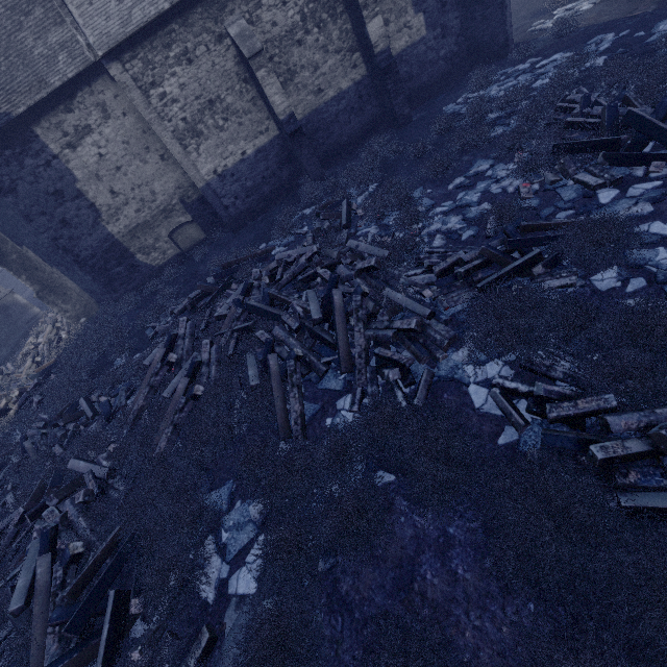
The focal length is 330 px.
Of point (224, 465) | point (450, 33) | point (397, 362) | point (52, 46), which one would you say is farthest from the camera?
point (450, 33)

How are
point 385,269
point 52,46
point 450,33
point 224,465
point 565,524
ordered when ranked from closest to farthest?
point 565,524
point 224,465
point 385,269
point 52,46
point 450,33

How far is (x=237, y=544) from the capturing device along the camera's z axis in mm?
4859

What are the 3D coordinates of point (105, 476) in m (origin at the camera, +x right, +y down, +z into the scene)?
(-4.74, 2.98, 6.95)

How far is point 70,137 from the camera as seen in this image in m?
12.1

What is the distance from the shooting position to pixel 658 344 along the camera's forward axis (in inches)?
158

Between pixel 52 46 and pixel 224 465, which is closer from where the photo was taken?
pixel 224 465

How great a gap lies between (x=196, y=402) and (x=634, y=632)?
704 cm

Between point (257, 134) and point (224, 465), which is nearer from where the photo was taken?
point (224, 465)

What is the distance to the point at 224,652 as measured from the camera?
3668 mm

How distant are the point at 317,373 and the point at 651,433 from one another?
4647mm

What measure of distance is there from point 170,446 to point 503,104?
13003 mm

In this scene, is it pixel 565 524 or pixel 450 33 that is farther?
pixel 450 33

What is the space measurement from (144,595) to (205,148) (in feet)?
46.0

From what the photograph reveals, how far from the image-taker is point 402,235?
8375mm

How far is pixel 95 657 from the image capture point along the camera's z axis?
4.48 meters

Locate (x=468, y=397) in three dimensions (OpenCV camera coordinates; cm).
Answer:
(194, 92, 479)

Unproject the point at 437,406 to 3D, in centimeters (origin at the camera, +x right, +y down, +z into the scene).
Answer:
(153, 108, 491)

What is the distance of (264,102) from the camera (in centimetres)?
1296

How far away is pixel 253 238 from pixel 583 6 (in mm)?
16150

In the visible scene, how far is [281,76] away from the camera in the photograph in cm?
1272

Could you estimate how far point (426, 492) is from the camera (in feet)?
12.6

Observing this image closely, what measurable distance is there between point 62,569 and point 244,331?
518cm
